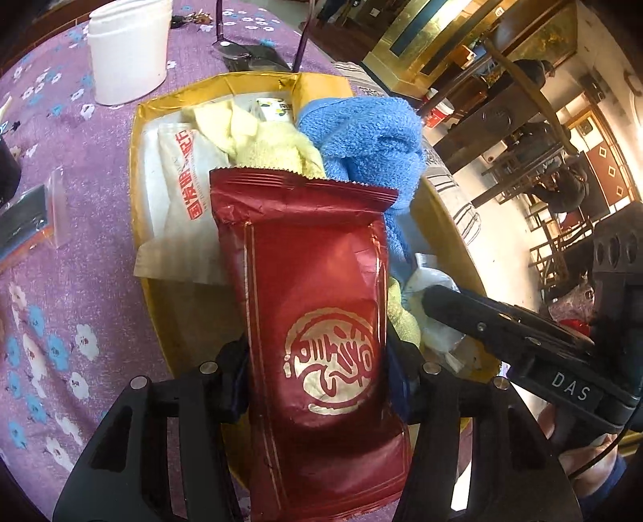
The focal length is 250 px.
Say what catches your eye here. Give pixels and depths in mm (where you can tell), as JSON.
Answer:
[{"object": "white plastic jar", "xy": [129, 52]}, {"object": "white paper sachet", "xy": [181, 181], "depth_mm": 116}, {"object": "yellow cloth", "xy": [261, 141], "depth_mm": 116}, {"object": "dark red foil packet", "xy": [322, 321], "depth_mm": 84}, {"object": "gold tray", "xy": [139, 121], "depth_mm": 119}, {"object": "purple flowered desk", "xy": [80, 261]}]

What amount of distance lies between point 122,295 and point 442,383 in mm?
163

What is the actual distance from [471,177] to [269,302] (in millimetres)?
2670

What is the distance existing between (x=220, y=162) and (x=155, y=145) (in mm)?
79

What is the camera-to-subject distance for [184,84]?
0.178 metres

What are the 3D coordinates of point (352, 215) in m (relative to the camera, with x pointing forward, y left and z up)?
(0.103, -0.014, 0.020)

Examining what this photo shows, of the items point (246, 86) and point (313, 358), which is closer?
point (313, 358)

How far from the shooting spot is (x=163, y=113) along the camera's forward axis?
5.35 inches

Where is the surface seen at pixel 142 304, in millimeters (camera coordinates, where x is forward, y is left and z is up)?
(115, 102, -24)

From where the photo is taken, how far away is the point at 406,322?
12.1 centimetres

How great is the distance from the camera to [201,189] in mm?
113

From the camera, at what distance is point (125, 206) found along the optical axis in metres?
0.126

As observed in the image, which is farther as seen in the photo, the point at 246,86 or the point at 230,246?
the point at 246,86

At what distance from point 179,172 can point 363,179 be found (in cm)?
10.6

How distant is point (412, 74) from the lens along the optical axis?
4.774 ft

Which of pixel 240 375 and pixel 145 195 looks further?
pixel 145 195

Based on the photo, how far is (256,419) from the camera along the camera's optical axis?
7.2 centimetres

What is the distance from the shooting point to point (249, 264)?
0.276 ft
